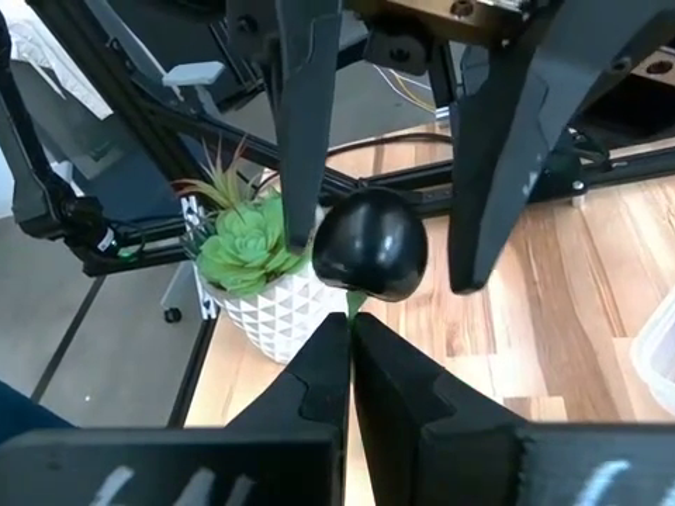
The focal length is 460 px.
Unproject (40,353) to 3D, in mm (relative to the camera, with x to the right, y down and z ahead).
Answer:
(-1420, 480, 2078)

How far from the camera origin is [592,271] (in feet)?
1.39

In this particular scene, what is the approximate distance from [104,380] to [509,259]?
6.010 feet

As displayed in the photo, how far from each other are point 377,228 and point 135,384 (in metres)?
1.89

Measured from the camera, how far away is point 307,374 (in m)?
0.07

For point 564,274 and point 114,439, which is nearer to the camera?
point 114,439

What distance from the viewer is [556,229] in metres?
0.47

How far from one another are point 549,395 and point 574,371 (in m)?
0.03

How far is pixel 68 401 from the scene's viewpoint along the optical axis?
1804mm

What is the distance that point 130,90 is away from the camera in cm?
44.5

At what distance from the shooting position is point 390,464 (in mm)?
72

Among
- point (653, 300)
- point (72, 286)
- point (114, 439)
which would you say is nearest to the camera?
point (114, 439)

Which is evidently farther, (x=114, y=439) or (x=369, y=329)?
(x=369, y=329)

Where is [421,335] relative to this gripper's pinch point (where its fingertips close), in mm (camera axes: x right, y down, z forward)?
(76, 60, 333)

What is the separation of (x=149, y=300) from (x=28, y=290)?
3.330 feet

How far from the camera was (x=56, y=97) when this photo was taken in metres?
1.48

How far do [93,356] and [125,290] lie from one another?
0.35 meters

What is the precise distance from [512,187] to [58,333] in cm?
249.3

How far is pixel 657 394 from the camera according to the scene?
291 mm

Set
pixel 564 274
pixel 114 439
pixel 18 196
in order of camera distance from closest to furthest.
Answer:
pixel 114 439 < pixel 564 274 < pixel 18 196

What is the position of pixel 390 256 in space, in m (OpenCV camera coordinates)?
(0.012, 0.001, 0.109)

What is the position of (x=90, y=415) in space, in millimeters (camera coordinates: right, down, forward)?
(-965, 635, 1715)

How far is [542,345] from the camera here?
39.6 cm

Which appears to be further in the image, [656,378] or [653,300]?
[653,300]

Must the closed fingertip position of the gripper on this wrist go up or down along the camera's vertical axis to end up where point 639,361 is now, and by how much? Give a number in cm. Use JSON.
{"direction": "down", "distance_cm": 5.1}

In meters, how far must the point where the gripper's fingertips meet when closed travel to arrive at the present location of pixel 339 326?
0.01

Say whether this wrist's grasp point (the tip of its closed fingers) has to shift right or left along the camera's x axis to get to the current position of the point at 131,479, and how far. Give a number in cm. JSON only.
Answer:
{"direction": "left", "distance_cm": 2.0}
